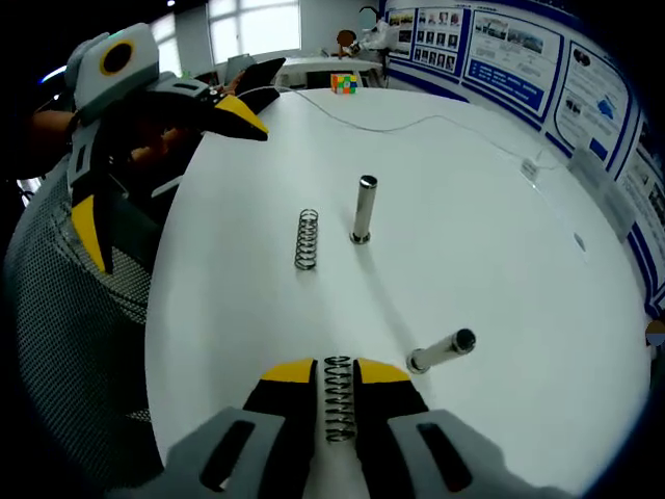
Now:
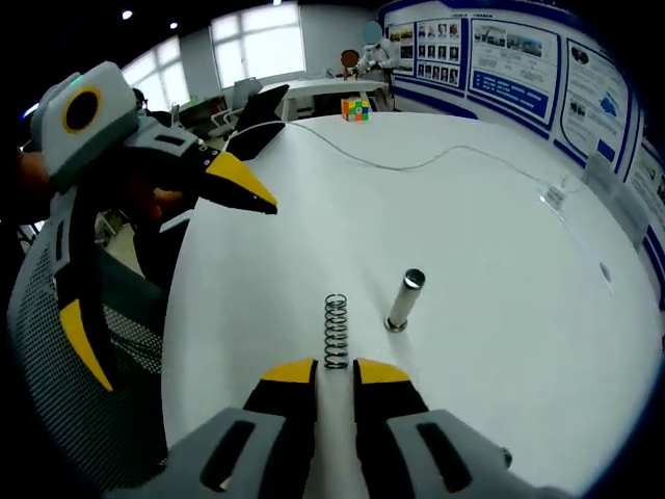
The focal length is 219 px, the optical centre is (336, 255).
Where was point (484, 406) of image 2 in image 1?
[452, 319]
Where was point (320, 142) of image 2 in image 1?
[309, 105]
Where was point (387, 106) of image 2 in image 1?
[379, 86]
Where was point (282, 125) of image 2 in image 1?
[275, 93]
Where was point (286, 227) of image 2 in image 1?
[273, 170]
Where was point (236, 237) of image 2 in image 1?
[229, 176]
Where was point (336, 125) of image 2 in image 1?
[324, 95]
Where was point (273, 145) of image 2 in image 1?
[267, 108]
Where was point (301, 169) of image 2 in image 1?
[290, 128]
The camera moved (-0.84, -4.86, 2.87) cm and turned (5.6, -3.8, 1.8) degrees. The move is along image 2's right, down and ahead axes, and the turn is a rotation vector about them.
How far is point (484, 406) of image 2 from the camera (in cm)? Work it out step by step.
Same point in image 1: (452, 319)
Lens distortion: too large to triangulate
Depth: about 9.7 cm
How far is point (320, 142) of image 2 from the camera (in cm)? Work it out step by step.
Same point in image 1: (309, 105)
Lens distortion: too large to triangulate
Depth: about 37.6 cm
